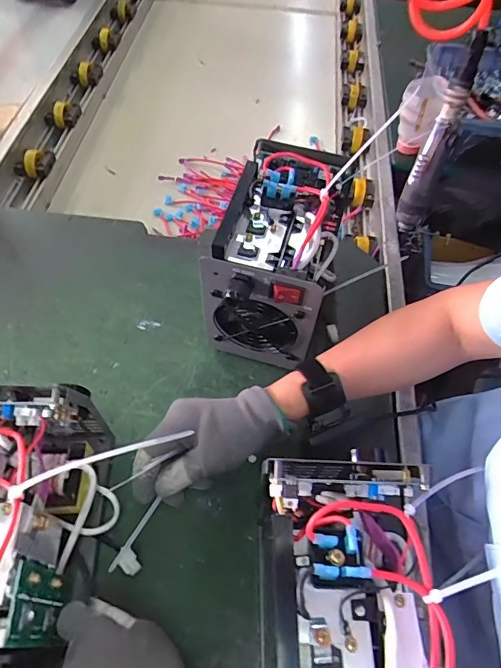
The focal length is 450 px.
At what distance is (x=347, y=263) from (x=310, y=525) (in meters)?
0.377

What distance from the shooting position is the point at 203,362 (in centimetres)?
52.8

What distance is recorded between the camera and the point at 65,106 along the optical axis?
845 millimetres

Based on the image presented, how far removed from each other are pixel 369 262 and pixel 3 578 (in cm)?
52.3

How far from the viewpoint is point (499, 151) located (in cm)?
69.7

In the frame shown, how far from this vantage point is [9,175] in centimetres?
75.2

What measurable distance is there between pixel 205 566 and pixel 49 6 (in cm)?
122.0

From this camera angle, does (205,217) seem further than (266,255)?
Yes

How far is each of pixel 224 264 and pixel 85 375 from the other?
23.6cm

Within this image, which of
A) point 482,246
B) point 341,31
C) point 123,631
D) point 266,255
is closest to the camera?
point 123,631

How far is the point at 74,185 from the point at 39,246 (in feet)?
0.900

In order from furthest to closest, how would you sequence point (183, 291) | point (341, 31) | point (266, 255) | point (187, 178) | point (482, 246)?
1. point (341, 31)
2. point (187, 178)
3. point (482, 246)
4. point (183, 291)
5. point (266, 255)

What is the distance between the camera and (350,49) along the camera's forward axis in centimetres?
96.2

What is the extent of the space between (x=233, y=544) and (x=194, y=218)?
0.534 metres

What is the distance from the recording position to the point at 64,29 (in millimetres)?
1018

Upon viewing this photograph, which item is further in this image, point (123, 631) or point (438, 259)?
point (438, 259)

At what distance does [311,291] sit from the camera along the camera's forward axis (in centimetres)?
39.1

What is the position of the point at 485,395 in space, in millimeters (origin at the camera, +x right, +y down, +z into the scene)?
(287, 75, 545)

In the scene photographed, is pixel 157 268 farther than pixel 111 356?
Yes

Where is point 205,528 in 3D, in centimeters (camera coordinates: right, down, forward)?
(-4.4, 18.9, 43.3)

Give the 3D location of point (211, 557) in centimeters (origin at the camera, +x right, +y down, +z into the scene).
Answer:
(-3.7, 21.1, 42.0)

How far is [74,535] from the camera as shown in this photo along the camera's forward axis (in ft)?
1.253

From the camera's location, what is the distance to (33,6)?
102.7cm
